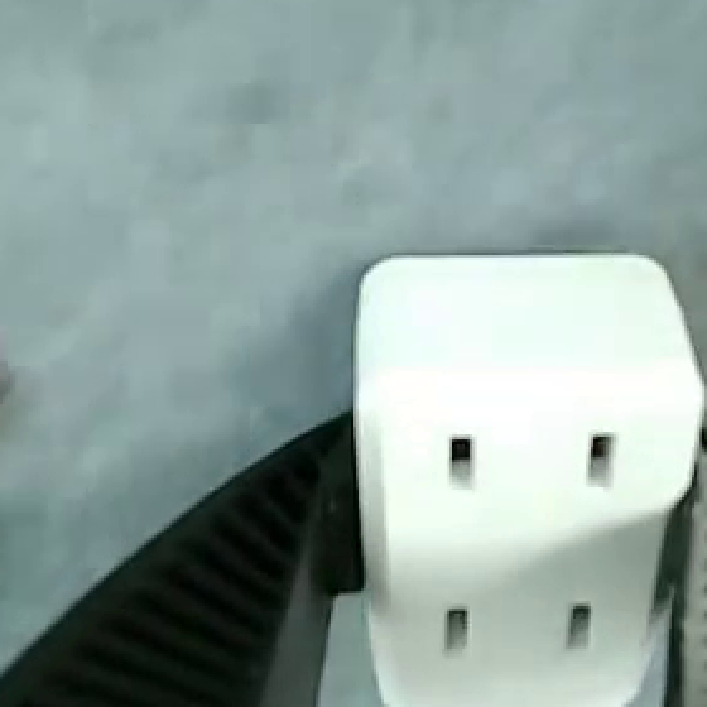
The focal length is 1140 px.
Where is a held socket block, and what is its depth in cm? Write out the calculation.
Position in the image: (526, 475)
Opposite edges: (357, 489), (690, 489)
Size in pixels = 690 − 357 = 333 px
True size ≈ 3.1 cm
Depth = focal length × true size / size in pixels = 1140 × 3.1 / 333 = 10.6 cm
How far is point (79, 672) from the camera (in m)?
0.089
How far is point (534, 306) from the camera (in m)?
0.107
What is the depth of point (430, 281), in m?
0.110
